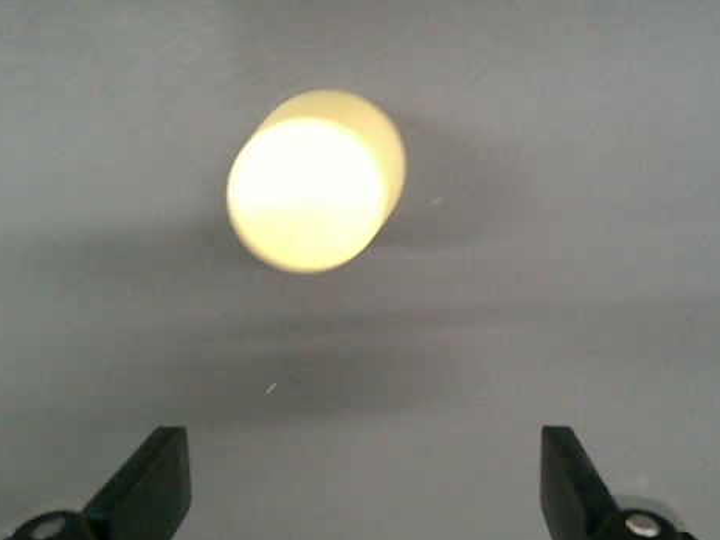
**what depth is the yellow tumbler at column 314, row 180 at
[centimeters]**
~20.9 centimeters

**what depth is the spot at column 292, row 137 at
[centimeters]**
~20.8 centimeters

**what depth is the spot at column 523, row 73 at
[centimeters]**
~28.1 centimeters

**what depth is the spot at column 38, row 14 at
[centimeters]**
~28.3 centimeters

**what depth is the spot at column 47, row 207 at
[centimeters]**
~30.9 centimeters

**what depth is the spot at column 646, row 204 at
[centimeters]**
~29.6 centimeters

